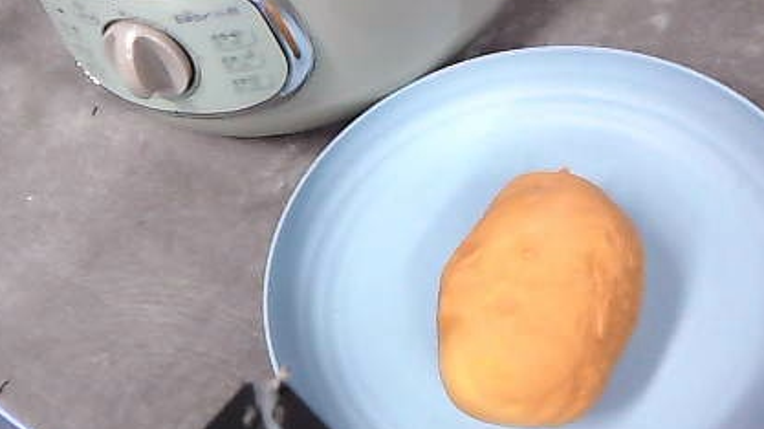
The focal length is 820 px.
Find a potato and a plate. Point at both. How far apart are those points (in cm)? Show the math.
Potato: at (541, 285), depth ≈ 25.9 cm
Plate: at (720, 384), depth ≈ 27.9 cm
Difference in the image plane ≈ 7.5 cm
Depth difference = 27.9 - 25.9 = 2.0 cm
Total distance = sqrt(difference in the image plane^2 + depth difference^2) = sqrt(7.5^2 + 2.0^2) = 7.8 cm
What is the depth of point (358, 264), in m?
0.348
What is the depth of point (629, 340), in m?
0.297
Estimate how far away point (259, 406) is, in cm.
12.0
